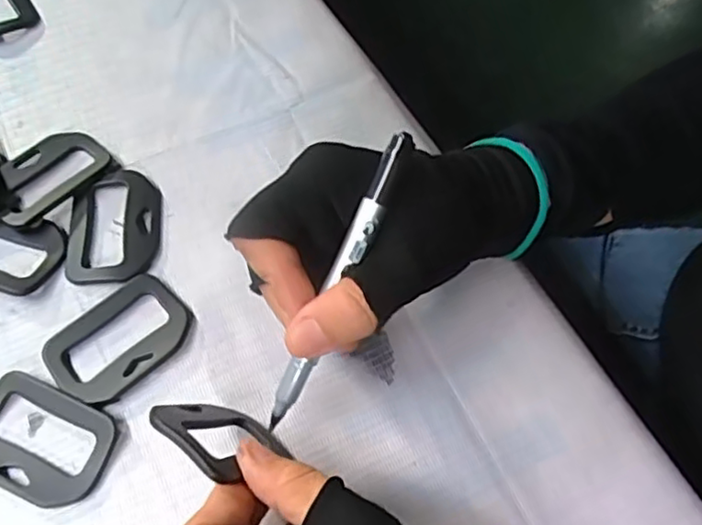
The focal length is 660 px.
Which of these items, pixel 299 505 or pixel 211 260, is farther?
pixel 211 260

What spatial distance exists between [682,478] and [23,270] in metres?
0.301

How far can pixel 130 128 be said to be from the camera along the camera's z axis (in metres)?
0.350

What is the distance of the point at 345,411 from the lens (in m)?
0.278

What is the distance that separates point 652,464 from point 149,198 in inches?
10.03

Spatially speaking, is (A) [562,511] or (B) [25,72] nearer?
(A) [562,511]

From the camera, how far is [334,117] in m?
0.354

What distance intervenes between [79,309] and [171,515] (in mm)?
102

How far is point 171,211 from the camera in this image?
1.069ft

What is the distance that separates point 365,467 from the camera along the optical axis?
0.877 feet

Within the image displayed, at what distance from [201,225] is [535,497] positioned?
193mm

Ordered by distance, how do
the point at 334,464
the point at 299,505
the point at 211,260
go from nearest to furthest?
the point at 299,505 < the point at 334,464 < the point at 211,260

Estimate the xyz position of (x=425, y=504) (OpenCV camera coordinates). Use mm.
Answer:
(29, 95, 260)

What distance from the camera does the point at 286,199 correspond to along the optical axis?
24.7 cm

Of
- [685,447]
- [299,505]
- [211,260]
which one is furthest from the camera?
[685,447]

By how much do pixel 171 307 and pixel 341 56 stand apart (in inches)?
6.82

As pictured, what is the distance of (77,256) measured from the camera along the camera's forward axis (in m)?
0.309

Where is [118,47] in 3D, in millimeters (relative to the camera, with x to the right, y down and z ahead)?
(-132, -123, 379)

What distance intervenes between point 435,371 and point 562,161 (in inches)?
4.21

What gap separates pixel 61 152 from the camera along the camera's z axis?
0.338 metres

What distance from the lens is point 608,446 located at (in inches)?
10.59

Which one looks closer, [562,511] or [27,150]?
[562,511]

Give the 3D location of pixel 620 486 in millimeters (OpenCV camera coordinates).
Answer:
(106, 88, 261)
